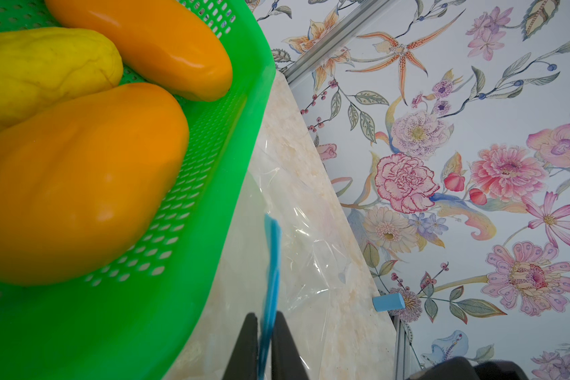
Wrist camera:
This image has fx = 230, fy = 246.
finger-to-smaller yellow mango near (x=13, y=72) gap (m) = 0.158
